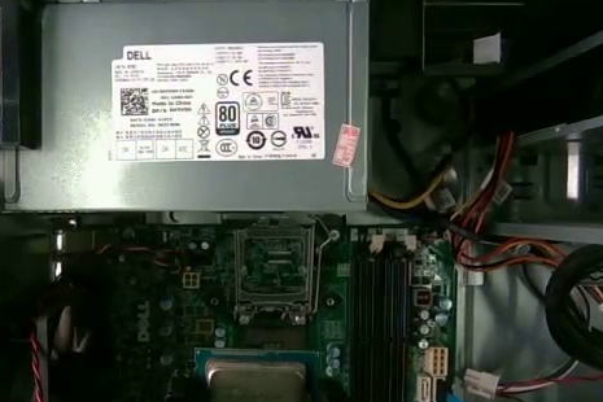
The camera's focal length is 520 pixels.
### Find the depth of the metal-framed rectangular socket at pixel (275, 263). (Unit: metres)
0.33

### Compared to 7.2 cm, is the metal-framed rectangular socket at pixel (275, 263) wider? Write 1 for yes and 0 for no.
0

